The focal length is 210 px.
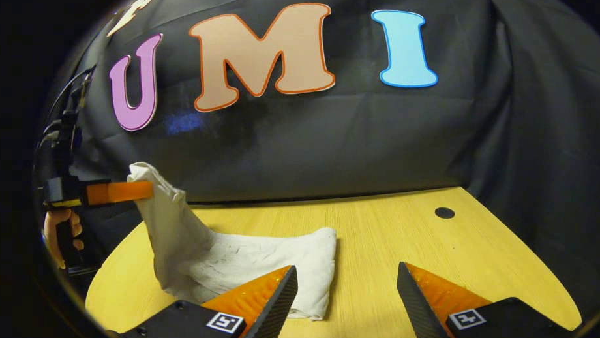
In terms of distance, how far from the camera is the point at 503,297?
0.522 ft

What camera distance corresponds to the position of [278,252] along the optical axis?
1.367ft

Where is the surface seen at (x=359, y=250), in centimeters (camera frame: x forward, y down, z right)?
(39.7, 19.4, 11.8)

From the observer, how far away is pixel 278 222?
534mm

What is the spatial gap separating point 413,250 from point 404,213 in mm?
155

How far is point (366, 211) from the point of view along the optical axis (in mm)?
538

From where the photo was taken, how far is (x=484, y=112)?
1.360 feet

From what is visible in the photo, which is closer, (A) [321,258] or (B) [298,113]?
(A) [321,258]

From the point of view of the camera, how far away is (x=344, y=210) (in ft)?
1.823

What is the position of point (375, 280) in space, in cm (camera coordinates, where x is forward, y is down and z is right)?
(30.8, 22.6, 12.4)

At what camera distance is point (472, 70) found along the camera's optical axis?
15.03 inches

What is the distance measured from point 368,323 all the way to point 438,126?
1.713ft

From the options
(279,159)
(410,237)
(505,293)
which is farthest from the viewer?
(279,159)

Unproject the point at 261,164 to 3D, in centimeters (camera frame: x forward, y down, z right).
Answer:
(53.0, -1.3, -9.8)

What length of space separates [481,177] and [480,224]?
217mm

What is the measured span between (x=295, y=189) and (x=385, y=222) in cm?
25.1

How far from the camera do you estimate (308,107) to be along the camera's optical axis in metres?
0.468

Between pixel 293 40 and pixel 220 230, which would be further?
pixel 220 230

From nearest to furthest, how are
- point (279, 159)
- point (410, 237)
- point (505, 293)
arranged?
point (505, 293), point (410, 237), point (279, 159)

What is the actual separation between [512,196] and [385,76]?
667 millimetres

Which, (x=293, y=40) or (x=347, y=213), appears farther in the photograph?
(x=347, y=213)

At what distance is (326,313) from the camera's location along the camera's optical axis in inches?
10.08

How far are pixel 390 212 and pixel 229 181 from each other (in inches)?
17.75
